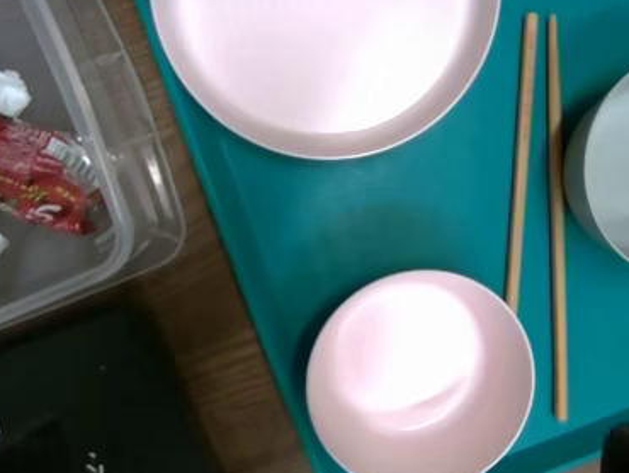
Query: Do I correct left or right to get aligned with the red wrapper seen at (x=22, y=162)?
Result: left
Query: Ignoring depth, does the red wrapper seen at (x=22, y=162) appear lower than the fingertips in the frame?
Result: no
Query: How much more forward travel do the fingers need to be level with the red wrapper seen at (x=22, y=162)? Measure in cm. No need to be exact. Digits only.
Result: 20
